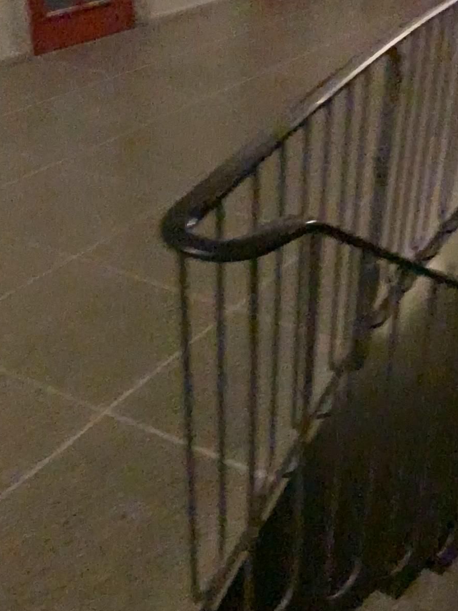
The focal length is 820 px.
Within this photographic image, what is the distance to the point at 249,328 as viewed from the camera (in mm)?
2181

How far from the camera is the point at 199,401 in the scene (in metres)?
2.25

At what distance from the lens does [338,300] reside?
7.23 feet

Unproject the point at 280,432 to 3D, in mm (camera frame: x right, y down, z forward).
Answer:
(140, 345, 2218)

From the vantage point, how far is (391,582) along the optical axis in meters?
1.96

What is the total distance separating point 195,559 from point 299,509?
0.26 meters

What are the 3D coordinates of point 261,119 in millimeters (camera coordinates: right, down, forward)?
(172, -985, 4398)

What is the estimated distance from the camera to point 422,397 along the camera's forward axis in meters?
1.77

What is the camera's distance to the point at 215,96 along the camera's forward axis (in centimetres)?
478

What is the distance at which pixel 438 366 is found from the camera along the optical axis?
183 cm

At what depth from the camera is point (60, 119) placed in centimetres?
442

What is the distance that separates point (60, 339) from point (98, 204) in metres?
1.04

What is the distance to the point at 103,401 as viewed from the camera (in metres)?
2.27

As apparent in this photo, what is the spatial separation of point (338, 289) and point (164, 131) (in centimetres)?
228

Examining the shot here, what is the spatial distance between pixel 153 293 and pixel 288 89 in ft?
8.19

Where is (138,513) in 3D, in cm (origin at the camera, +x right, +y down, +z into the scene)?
(-21, 49, 191)
